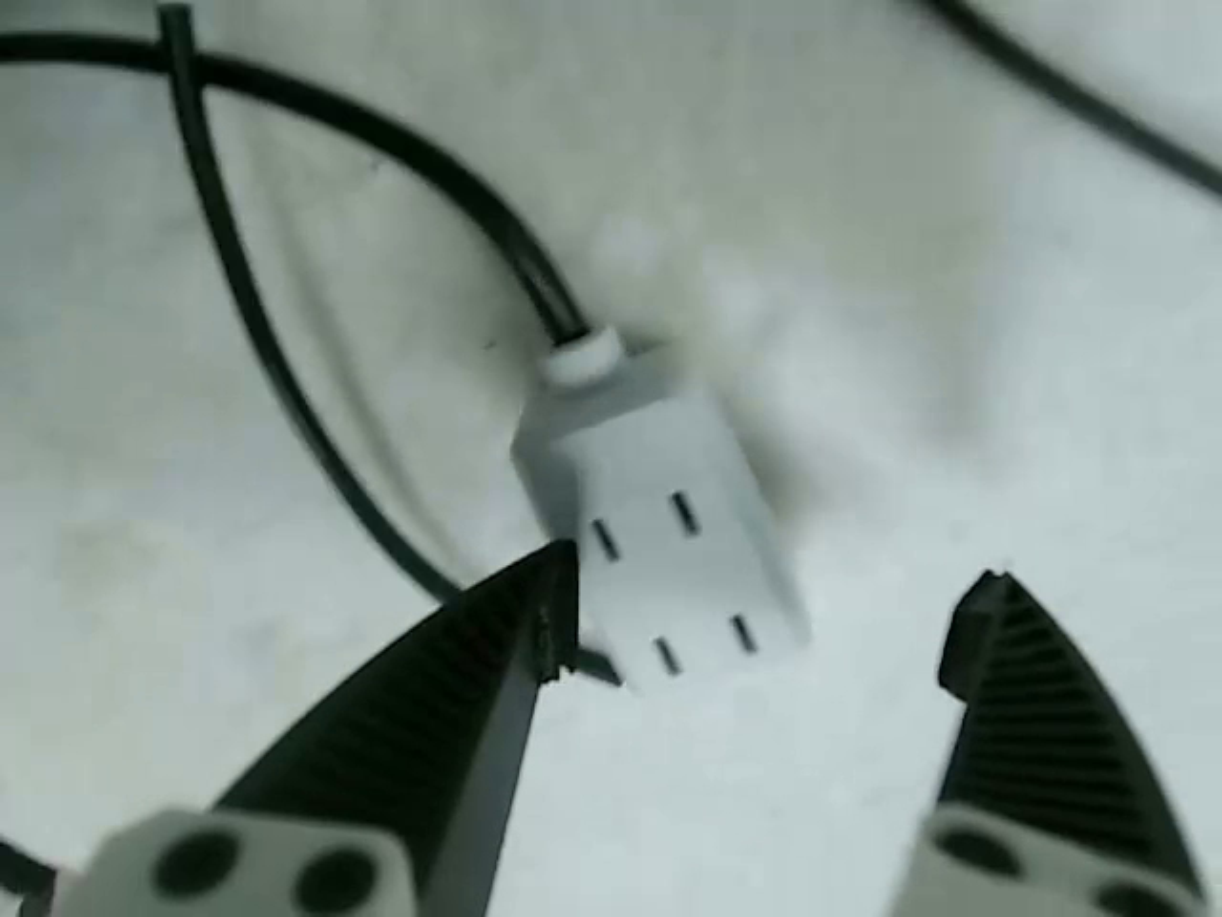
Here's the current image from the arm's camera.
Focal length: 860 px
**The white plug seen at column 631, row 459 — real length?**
5.5 cm.

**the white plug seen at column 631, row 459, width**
2.6 cm.

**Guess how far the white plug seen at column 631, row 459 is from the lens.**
11.7 cm.

